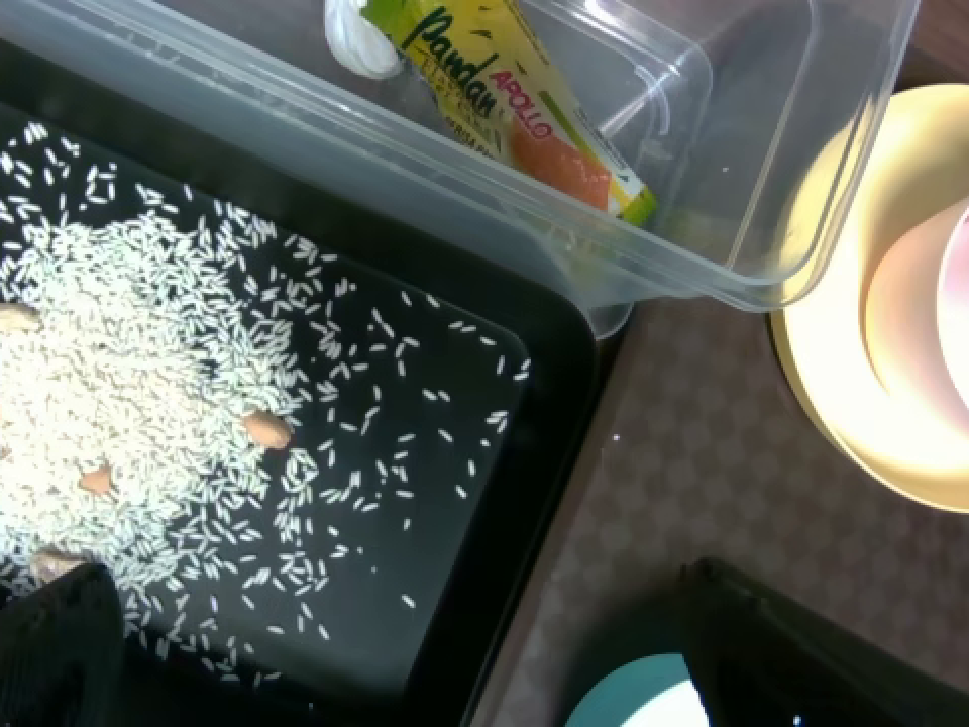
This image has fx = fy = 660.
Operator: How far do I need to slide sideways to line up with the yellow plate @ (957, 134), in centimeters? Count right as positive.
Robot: 25.1
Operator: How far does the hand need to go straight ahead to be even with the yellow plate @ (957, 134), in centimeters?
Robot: 23.5
